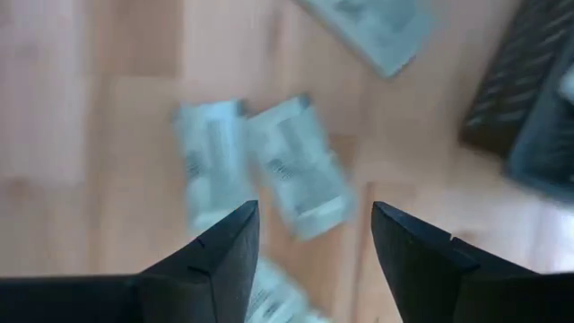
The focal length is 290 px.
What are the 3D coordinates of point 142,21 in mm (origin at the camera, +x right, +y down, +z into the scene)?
(-65, -61, 125)

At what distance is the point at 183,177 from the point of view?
0.133 m

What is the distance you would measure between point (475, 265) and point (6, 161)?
0.587ft

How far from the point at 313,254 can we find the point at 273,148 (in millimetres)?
55

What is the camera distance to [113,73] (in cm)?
12.6

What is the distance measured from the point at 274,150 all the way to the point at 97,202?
84mm

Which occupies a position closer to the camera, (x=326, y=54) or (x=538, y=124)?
(x=538, y=124)

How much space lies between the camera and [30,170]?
128 mm

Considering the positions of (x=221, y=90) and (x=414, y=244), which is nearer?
(x=414, y=244)

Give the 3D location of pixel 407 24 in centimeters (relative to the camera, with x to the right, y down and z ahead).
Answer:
(5.2, -6.2, 13.2)

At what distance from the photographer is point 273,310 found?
143mm

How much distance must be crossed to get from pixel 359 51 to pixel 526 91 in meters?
0.066

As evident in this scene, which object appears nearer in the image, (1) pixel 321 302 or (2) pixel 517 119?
(2) pixel 517 119

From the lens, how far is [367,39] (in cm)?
13.2

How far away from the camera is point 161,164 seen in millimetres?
132

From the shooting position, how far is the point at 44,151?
128mm

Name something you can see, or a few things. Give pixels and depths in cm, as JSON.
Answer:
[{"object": "bin", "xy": [525, 81], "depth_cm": 9.9}]

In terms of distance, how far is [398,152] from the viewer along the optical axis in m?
0.139
